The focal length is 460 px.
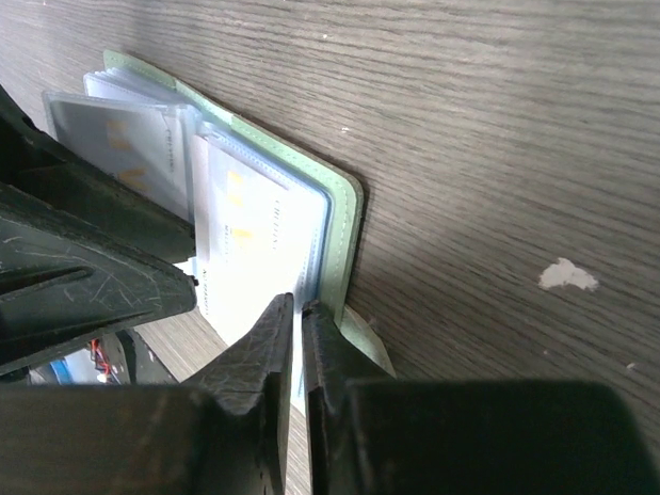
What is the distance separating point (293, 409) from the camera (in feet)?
0.633

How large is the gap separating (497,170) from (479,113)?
12mm

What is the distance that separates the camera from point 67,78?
0.277m

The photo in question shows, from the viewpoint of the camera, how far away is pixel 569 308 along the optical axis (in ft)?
0.306

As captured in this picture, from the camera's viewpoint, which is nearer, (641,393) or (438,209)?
(641,393)

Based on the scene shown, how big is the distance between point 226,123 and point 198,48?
0.096ft

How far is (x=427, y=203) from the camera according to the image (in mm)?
111

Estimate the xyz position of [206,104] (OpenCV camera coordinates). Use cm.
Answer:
(-4.4, -5.1, 16.3)

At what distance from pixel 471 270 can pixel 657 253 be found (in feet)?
0.119

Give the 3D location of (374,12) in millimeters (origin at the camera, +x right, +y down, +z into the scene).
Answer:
(10, -53, 104)

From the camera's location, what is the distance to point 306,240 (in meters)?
0.138

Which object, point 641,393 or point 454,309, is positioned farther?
point 454,309

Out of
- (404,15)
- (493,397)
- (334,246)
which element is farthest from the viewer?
(334,246)

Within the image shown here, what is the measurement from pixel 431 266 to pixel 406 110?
0.124 ft

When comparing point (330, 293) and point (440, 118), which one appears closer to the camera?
point (440, 118)

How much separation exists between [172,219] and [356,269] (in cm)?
8.9

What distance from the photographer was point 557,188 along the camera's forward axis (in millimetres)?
88

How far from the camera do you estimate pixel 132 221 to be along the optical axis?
0.587 feet

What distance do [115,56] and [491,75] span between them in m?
0.190

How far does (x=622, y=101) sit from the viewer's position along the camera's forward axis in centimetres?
7.6

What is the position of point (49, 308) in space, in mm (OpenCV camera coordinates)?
(-93, 20, 147)

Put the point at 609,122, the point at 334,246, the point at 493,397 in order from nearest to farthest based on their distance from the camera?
1. the point at 493,397
2. the point at 609,122
3. the point at 334,246

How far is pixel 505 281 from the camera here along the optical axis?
10.2 centimetres
